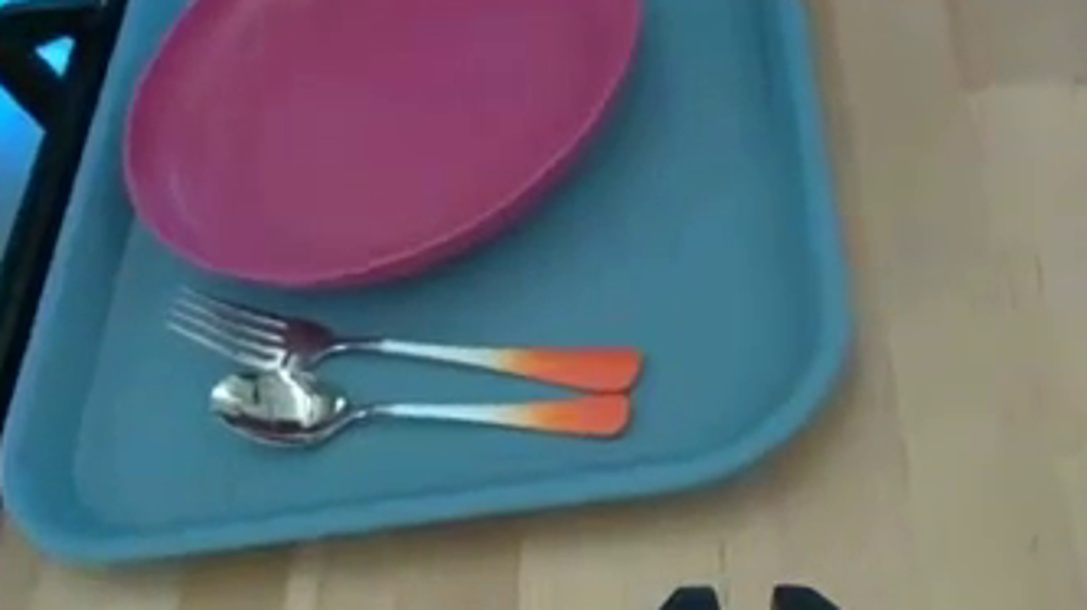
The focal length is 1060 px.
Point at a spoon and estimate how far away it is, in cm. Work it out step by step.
Position in the image: (279, 406)
Edge pixels: (210, 409), (628, 409)
Size in the image = 628 - 210 = 418 px
Physical size ≈ 16.9 cm
Distance = focal length * physical size / size in the image = 1060 * 16.9 / 418 = 42.9 cm
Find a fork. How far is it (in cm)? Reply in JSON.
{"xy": [279, 340], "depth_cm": 45.6}
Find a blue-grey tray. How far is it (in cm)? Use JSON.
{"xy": [670, 259], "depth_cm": 43.2}
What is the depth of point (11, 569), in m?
0.434
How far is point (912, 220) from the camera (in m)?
0.416
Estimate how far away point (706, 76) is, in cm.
47.4
